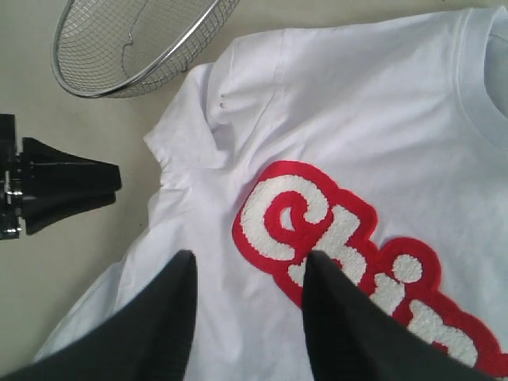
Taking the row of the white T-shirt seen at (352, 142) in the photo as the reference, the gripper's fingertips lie below it.
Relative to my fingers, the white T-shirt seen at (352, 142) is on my right.
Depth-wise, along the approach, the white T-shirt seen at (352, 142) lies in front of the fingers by 7.1in.
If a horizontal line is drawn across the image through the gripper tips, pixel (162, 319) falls below it.
